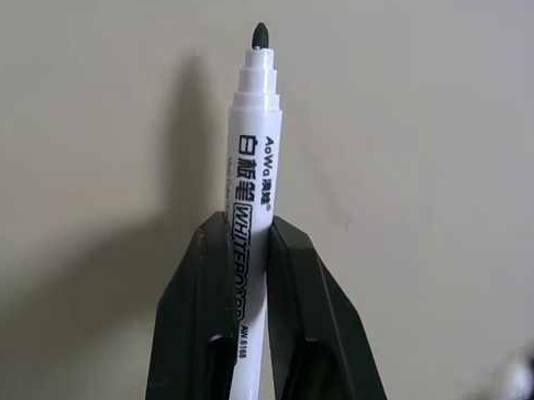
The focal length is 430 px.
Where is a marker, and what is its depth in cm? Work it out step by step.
Location: (255, 112)
Endpoints: (225, 215), (271, 218)
Apparent size = √((271 - 225)² + (218 - 215)²) = 46 px
Actual size ≈ 1.2 cm
Distance = focal length · actual size / apparent size = 430 · 1.2 / 46 = 11.2 cm
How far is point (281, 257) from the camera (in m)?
0.10
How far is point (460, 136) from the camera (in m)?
0.14
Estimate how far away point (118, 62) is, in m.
0.13
